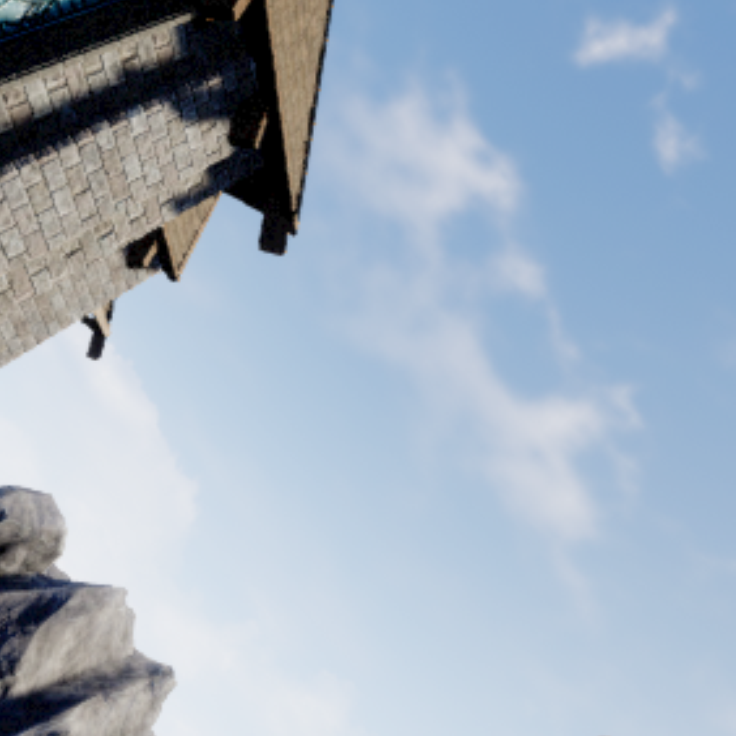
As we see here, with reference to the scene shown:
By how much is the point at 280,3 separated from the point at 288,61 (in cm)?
69

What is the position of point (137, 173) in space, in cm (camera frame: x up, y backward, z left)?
(200, -849, 221)

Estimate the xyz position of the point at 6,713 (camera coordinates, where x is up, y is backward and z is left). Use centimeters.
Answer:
(-293, -817, 306)

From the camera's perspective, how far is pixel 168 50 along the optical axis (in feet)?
27.1

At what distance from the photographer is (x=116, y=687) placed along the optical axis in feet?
30.0

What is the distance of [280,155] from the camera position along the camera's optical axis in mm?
9415

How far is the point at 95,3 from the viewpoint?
7.67 m

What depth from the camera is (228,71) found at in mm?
8657

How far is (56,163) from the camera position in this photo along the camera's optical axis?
779 centimetres

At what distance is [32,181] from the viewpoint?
7726 millimetres

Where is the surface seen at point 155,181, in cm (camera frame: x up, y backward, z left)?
(197, -870, 209)

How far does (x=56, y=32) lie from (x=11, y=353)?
5967 mm

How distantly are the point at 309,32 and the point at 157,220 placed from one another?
3023mm

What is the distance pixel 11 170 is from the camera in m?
7.54

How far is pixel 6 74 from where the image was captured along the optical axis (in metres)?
7.23
